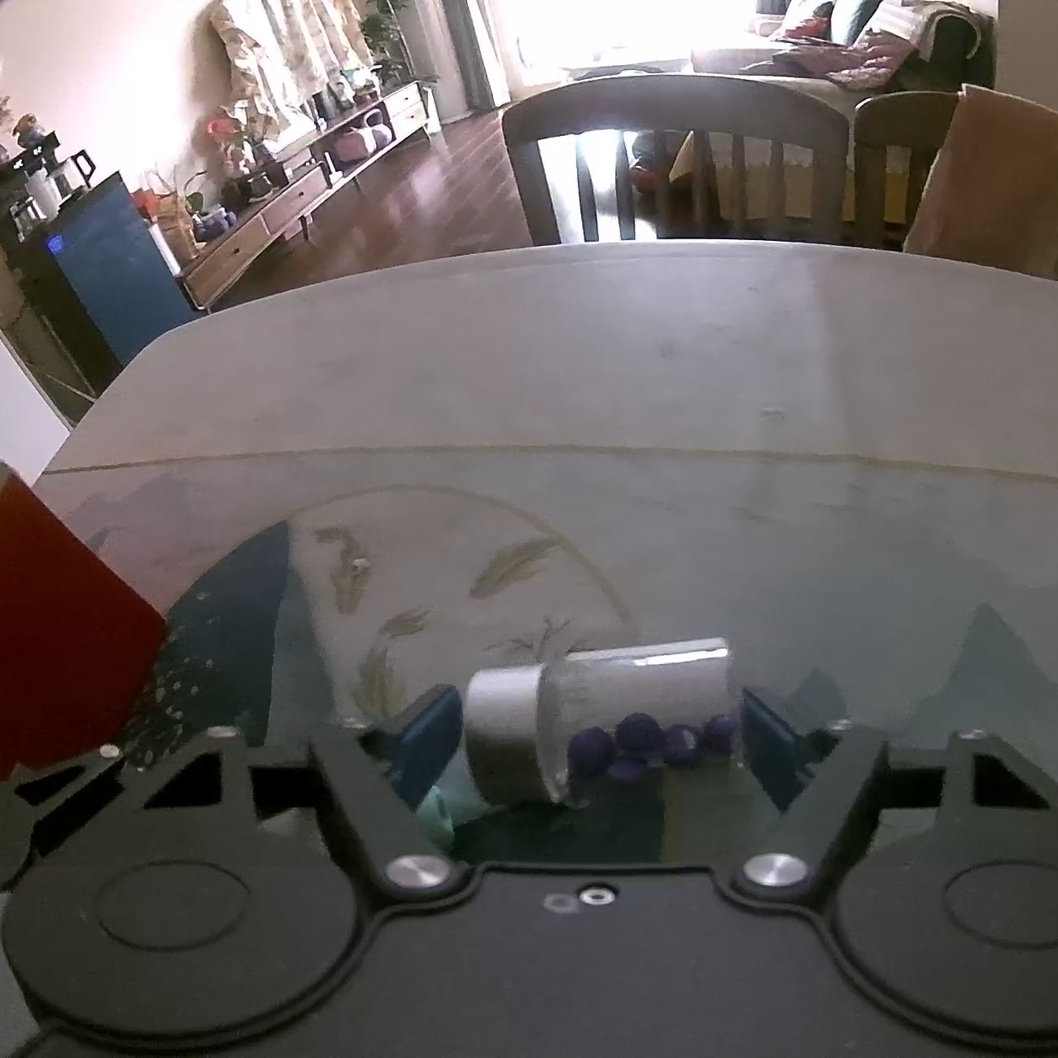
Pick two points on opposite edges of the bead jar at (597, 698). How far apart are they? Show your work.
Real size ≈ 3.0 cm
Edge pixels: (588, 651), (613, 781)
Size in the image = √((613 − 588)² + (781 − 651)²) = 132 px
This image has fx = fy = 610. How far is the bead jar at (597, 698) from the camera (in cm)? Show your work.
Depth = focal length × real size ÷ size in the image = 610 × 3.0 ÷ 132 = 13.9 cm
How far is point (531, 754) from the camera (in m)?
0.12
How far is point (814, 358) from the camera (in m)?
0.26
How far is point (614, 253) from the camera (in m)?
0.34
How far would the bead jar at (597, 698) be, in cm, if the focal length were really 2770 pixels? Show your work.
Depth = focal length × real size ÷ size in the image = 2770 × 3.0 ÷ 132 = 63.0 cm
